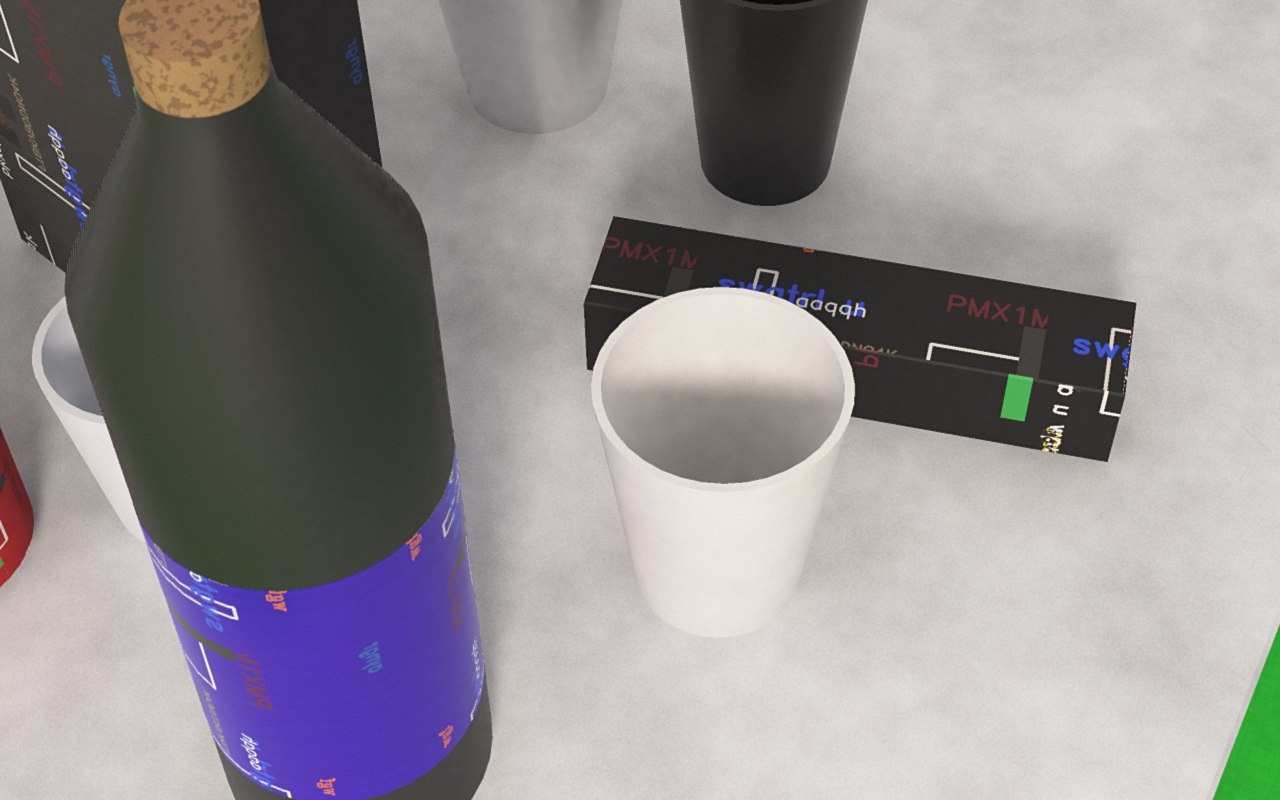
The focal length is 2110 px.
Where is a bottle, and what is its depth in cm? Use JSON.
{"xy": [283, 422], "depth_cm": 49.2}
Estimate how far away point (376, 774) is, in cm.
62.6
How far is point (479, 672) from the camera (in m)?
0.649
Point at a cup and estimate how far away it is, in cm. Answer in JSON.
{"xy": [721, 424], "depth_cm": 72.0}
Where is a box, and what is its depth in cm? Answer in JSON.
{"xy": [904, 333], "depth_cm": 74.9}
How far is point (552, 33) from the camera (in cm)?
81.7
